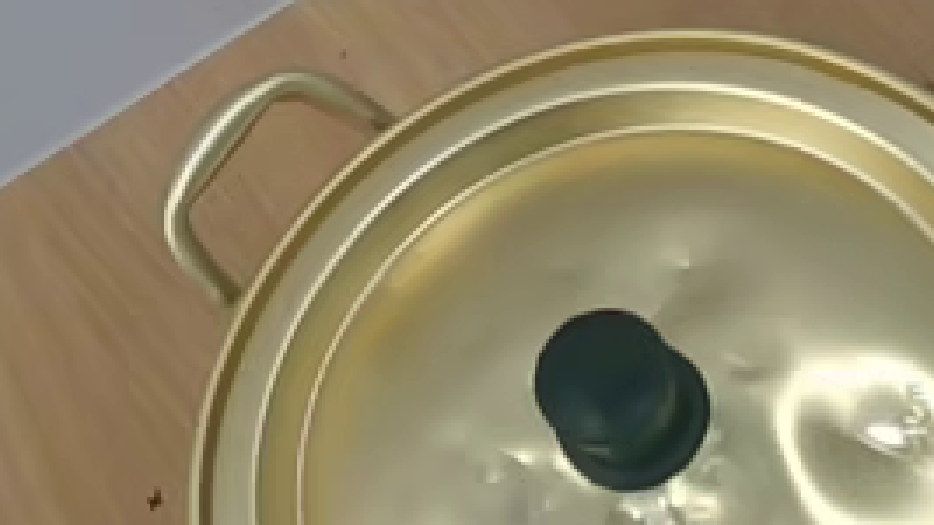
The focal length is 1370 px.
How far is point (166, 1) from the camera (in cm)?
37.6
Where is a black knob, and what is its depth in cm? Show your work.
Pixel: (620, 393)
Edges: (565, 456), (674, 347)
Span in pixels = sqrt((674 - 565)^2 + (456 - 347)^2) = 154 px
Real span: about 2.5 cm
Depth = focal length * real span / span in pixels = 1370 * 2.5 / 154 = 22.2 cm
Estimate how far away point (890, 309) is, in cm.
24.6
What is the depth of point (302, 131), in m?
0.380
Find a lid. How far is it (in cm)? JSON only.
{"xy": [823, 421], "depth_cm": 23.7}
